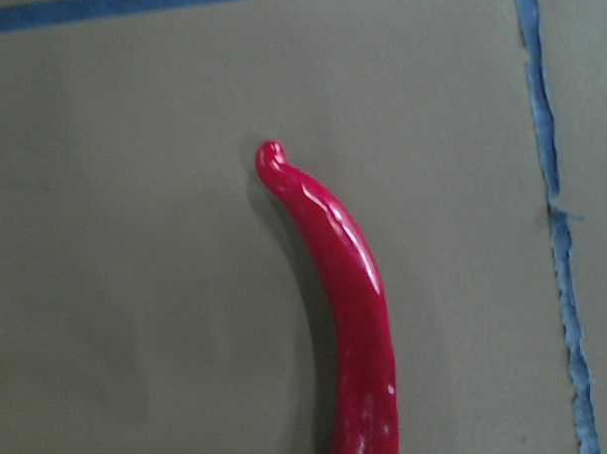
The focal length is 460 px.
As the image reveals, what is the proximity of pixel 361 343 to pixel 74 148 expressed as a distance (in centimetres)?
13.1

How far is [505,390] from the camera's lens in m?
0.192

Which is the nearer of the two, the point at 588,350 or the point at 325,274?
the point at 325,274

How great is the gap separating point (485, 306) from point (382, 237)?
5.1 cm

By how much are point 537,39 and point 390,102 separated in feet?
0.222

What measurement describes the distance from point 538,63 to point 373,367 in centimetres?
14.0

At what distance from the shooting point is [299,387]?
186 millimetres

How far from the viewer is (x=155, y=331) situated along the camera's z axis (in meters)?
0.182

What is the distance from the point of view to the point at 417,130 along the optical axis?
18.7cm

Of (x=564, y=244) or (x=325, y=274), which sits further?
(x=564, y=244)

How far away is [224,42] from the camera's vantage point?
182mm

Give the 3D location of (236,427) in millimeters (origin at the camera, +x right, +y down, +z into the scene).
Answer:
(-27, 80, 184)

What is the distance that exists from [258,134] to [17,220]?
0.322ft

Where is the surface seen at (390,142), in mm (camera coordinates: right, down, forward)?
(35, -34, 186)

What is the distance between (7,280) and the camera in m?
0.177

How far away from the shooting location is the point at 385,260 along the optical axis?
187mm

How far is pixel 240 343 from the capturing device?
0.604 feet

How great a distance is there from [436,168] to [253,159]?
0.074m

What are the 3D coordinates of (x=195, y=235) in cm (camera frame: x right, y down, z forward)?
(-4.3, 0.4, 18.2)

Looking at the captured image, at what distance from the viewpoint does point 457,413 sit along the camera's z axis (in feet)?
0.624
